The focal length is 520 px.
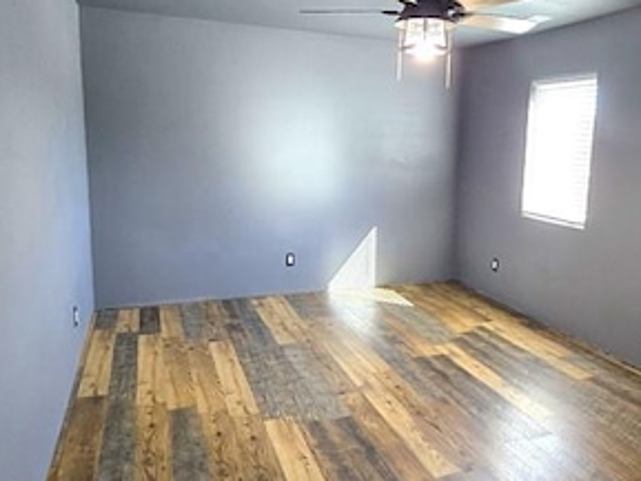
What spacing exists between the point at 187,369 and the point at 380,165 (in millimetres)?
2489

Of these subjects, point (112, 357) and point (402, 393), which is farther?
point (112, 357)

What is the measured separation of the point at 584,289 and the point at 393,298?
1740 millimetres

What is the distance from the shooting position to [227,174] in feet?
14.8

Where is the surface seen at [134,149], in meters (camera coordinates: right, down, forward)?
(-1.39, -0.74, 4.31)

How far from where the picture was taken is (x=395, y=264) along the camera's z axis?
5112mm

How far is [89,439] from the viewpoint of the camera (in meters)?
2.71

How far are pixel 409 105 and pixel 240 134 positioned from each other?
1.58 metres

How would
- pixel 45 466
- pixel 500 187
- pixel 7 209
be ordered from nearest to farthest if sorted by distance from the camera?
pixel 7 209
pixel 45 466
pixel 500 187

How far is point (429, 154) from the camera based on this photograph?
4.94 m

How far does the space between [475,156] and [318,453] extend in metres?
3.28

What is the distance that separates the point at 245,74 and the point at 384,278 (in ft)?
7.50

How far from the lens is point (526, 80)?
13.2ft

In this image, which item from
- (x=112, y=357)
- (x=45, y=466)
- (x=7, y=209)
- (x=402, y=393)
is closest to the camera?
(x=7, y=209)

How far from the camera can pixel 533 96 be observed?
13.1 ft

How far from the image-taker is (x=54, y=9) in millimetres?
3010

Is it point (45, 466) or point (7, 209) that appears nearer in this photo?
point (7, 209)

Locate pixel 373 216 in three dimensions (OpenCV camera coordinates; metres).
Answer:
(0.57, -0.26, 4.94)

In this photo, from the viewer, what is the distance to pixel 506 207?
4.38m

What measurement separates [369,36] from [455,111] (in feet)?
3.79

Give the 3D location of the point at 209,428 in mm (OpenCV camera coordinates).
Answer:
(-509, 929, 2755)

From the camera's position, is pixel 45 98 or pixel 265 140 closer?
pixel 45 98

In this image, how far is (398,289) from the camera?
502cm
